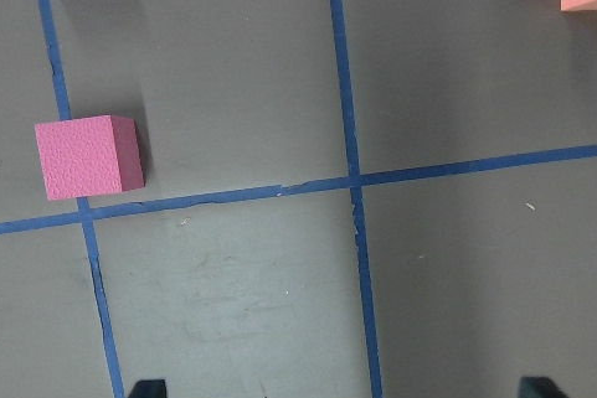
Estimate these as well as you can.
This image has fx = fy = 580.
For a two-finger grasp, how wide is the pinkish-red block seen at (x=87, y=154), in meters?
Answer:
~0.076 m
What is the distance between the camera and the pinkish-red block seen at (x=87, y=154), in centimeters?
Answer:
~44.4 cm
